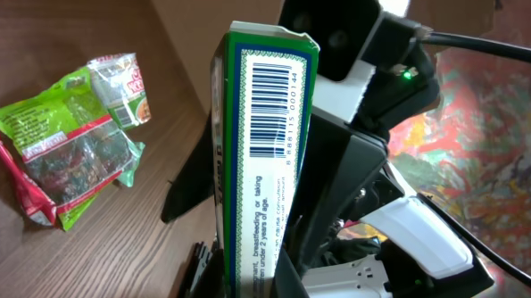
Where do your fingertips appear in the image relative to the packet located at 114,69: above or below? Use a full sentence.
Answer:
The fingertips appear below the packet located at 114,69 in the image.
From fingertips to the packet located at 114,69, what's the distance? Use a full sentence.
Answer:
Distance from the claw tips to the packet located at 114,69 is estimated at 414 mm.
